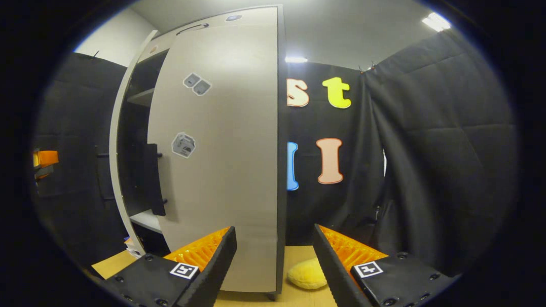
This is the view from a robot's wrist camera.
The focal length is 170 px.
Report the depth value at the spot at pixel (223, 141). around 0.225m
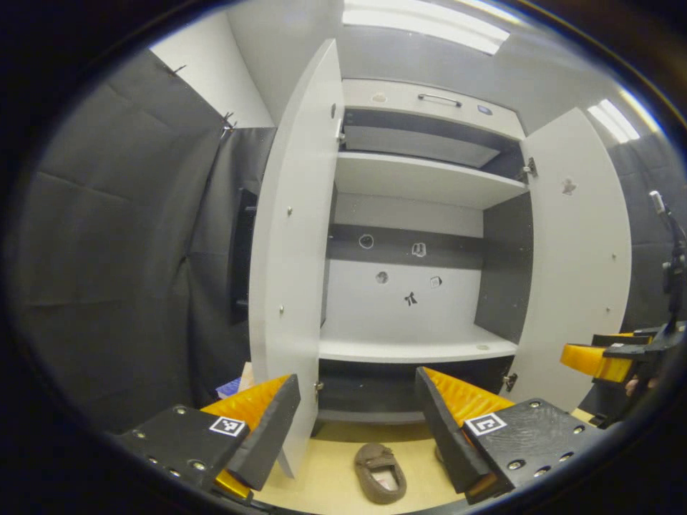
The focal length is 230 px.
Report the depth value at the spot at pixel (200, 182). around 0.884m
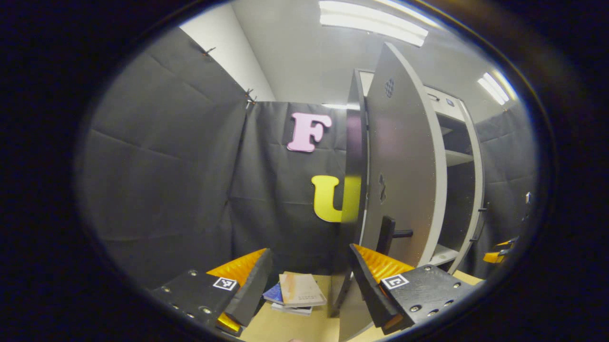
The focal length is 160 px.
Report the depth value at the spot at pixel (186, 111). around 0.554m
